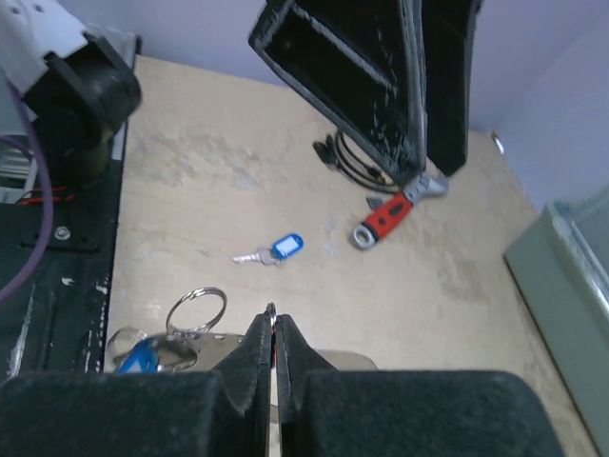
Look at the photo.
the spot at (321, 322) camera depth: 18 in
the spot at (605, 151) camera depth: 28 in
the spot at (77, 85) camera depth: 13 in
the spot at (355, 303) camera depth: 19 in
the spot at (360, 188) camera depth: 24 in
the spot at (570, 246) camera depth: 21 in
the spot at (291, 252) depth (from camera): 19 in
